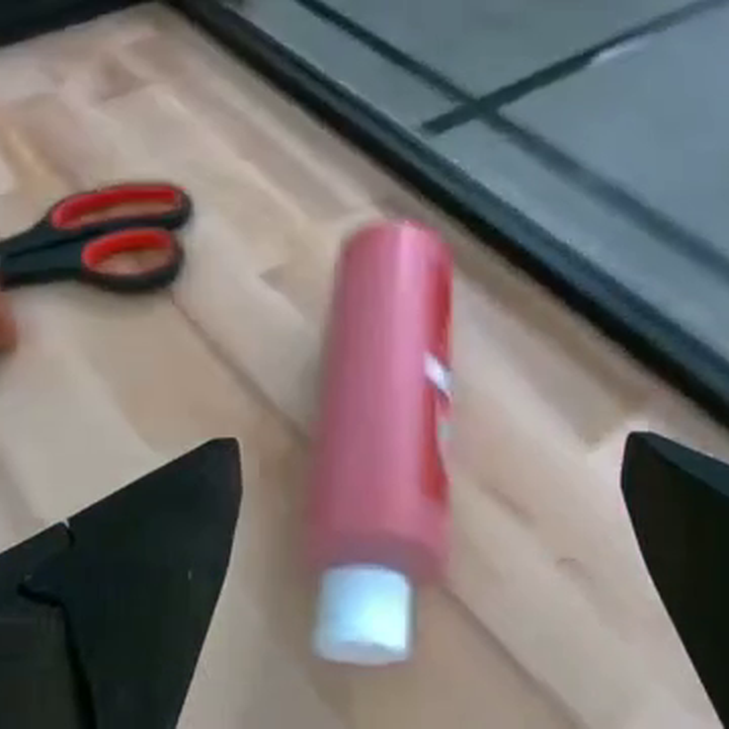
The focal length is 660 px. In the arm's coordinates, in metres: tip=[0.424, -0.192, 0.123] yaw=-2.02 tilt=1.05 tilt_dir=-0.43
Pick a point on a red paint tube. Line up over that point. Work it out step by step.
Red paint tube: at (377, 515)
Spot straight below the gripper: (434, 686)
Gap right in the picture ≈ -0.017 m
Gap up in the picture ≈ 0.035 m
Picture right, in the arm's axes = (cos(yaw), sin(yaw)) = (cos(-2.02), sin(-2.02)) = (-0.434, -0.901)
Picture up, in the arm's axes = (-sin(yaw), cos(yaw)) = (0.901, -0.434)
Move = gap right × picture right + gap up × picture up = -0.017 × (-0.434, -0.901) + 0.035 × (0.901, -0.434) = (0.039, 0.000) m
Target = tip + move = (0.424, -0.192) + (0.039, 0.000) = (0.463, -0.192) m
Distance to move = √(0.039² + 0.000²) = 0.039 m
Already lined up (within 0.02 m)? 0.039 ≥ 0.02, so no
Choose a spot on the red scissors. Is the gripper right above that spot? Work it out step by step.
Red scissors: at (112, 223)
Spot straight below the gripper: (434, 686)
Gap right in the picture ≈ -0.152 m
Gap up in the picture ≈ 0.204 m
Picture right, in the arm's axes = (cos(yaw), sin(yaw)) = (cos(-2.02), sin(-2.02)) = (-0.434, -0.901)
Picture up, in the arm's axes = (-sin(yaw), cos(yaw)) = (0.901, -0.434)
Move = gap right × picture right + gap up × picture up = -0.152 × (-0.434, -0.901) + 0.204 × (0.901, -0.434) = (0.250, 0.048) m
Target = tip + move = (0.424, -0.192) + (0.250, 0.048) = (0.674, -0.144) m
Distance to move = √(0.250² + 0.048²) = 0.255 m
Lined up (within 0.02 m)? 0.255 ≥ 0.02, so no
